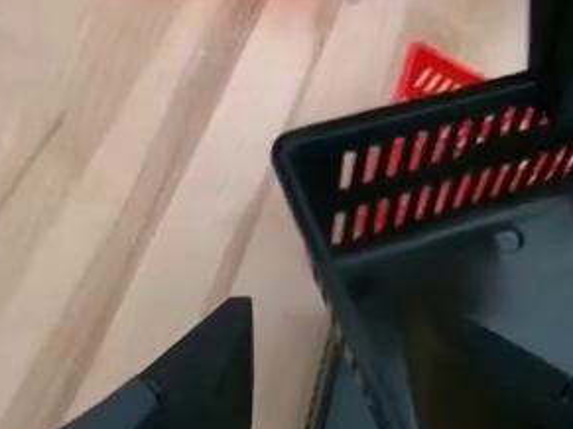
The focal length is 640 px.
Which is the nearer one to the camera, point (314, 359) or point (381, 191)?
point (381, 191)

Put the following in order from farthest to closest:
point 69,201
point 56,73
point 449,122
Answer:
1. point 56,73
2. point 69,201
3. point 449,122

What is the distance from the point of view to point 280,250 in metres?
0.344

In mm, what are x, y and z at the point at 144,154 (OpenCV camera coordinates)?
(-76, -32, 339)

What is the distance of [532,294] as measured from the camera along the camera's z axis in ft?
0.638

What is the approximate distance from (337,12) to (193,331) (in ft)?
1.270

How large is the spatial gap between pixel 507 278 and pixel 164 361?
0.143m

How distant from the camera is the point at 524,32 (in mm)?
508

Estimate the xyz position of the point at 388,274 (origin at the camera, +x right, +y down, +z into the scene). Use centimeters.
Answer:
(3.0, 1.8, 19.1)

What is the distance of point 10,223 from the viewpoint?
0.298m

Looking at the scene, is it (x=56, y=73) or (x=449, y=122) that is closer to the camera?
(x=449, y=122)

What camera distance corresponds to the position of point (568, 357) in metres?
0.188

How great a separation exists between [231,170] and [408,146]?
199mm

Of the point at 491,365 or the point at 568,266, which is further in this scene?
the point at 568,266

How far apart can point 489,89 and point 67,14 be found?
275 millimetres

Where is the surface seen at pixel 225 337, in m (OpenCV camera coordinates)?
(-0.008, 0.017, 0.086)

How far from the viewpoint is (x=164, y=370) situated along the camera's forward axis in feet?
0.248

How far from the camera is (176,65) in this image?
0.371 m

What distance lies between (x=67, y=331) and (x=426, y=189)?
7.22 inches

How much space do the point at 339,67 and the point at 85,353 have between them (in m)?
0.242

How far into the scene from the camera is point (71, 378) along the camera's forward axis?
278mm

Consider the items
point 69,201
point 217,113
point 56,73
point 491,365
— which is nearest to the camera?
point 491,365

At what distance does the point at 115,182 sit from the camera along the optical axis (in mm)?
326
